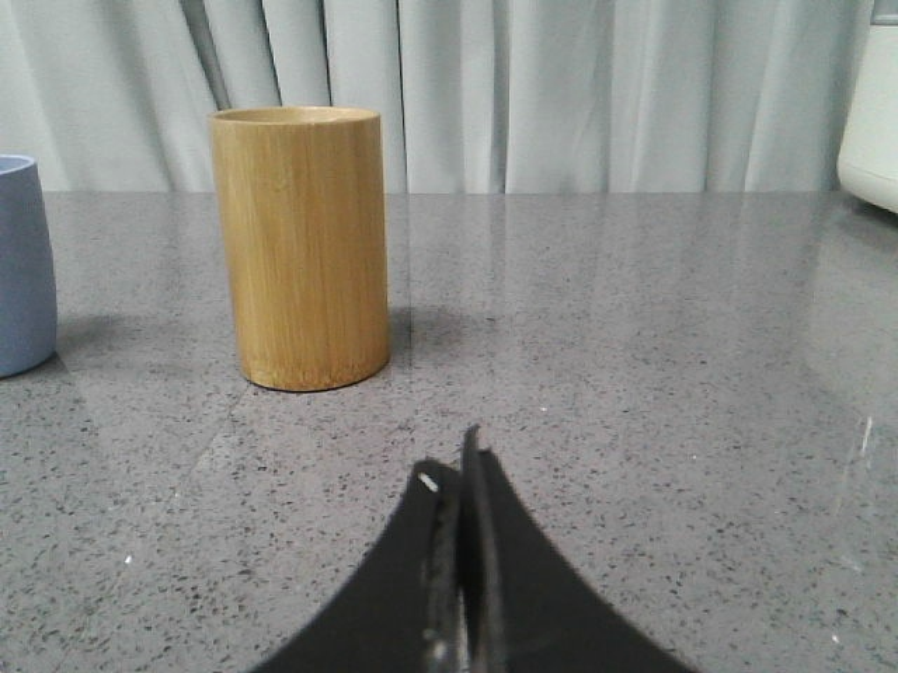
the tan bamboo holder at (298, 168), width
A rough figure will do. About 75 mm.
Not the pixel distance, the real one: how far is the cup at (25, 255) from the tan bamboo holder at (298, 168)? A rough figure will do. About 158 mm.
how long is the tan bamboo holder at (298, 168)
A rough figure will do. About 149 mm.
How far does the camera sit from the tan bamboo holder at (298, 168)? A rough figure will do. About 304 mm.
